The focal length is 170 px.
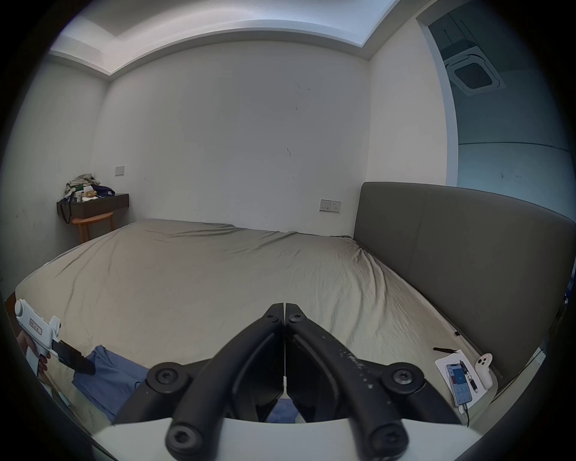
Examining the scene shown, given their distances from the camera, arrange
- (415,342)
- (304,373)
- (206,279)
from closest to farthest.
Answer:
(304,373)
(415,342)
(206,279)

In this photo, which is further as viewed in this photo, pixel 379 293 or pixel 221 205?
pixel 221 205

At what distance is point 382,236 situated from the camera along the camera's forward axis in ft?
3.19

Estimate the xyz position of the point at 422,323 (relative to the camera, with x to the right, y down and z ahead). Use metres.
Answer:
(0.485, 0.332, 0.427)

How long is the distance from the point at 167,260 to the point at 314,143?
128.4 centimetres

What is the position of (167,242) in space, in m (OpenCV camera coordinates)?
(-0.740, 0.070, 0.876)

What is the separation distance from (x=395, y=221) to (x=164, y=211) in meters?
1.82

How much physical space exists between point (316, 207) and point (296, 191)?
213 millimetres

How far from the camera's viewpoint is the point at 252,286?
0.62m

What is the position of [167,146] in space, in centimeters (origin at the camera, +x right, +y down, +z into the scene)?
(-107.4, -75.2, 115.0)

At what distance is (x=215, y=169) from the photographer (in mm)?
1248

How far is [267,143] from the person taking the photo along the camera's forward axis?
4.021 ft

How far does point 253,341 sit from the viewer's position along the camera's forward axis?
66mm

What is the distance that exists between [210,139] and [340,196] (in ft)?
3.88

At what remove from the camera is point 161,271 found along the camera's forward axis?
0.59 meters

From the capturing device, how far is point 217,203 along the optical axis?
4.333 feet

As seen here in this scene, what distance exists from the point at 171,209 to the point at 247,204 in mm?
729

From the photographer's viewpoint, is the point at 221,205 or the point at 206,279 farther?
the point at 221,205

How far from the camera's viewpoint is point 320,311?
20.42 inches

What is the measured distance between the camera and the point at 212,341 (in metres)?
0.35

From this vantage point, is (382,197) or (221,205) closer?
(382,197)

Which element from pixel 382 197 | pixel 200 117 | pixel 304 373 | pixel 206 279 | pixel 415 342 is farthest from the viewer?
pixel 200 117

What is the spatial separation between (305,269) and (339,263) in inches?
9.01
